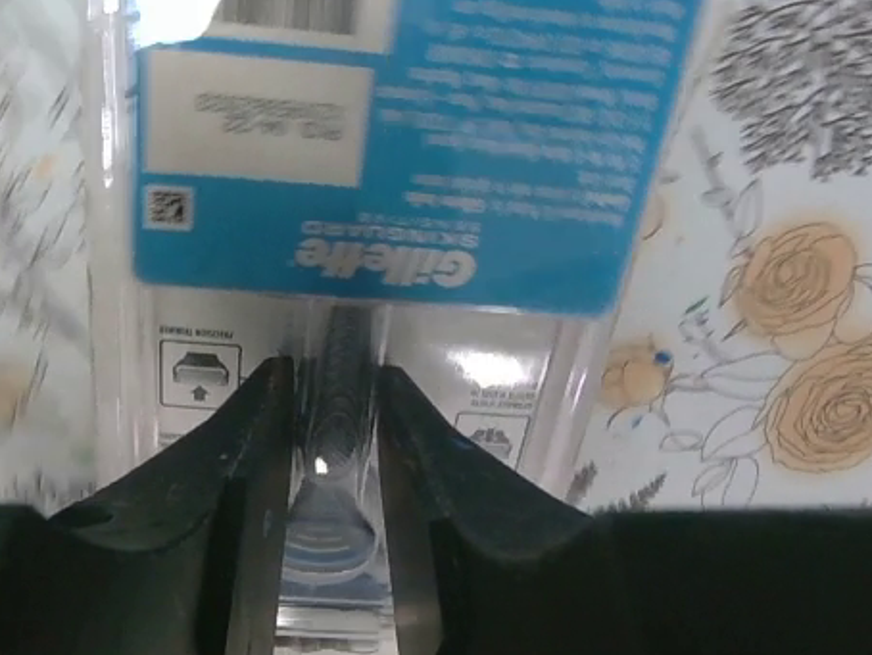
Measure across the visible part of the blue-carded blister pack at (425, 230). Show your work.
Physical span ≈ 9.9 cm
Edges: (93, 230), (636, 230)
Span in the image = 636 - 93 = 543 px
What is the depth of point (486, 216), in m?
0.128
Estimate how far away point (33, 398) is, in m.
0.154
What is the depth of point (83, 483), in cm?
16.5
